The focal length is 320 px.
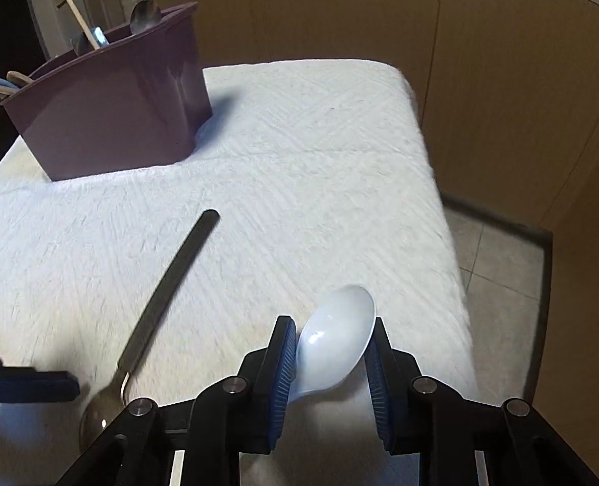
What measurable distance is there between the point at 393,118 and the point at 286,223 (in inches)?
5.14

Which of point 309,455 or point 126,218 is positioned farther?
point 126,218

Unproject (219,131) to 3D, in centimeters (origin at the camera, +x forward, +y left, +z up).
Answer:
(24.0, 6.7, 9.0)

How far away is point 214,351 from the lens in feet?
0.451

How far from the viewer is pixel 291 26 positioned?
0.601 m

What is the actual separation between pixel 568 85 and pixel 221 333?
658 mm

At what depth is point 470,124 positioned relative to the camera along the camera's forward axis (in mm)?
563

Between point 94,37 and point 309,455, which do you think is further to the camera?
point 94,37

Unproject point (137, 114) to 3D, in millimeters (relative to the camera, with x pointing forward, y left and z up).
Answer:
(185, 114, 88)

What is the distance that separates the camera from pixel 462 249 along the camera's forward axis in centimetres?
73.3

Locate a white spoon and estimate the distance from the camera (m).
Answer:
(338, 338), 0.107 m

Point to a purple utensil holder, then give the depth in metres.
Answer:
(117, 111), 0.182 metres

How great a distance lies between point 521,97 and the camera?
447 mm

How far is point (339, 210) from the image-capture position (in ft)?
0.584

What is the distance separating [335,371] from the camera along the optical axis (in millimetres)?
101

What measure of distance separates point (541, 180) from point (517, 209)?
0.386ft

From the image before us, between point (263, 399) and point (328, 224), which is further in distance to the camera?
point (328, 224)

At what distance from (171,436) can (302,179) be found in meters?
0.161

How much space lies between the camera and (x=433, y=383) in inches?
2.96
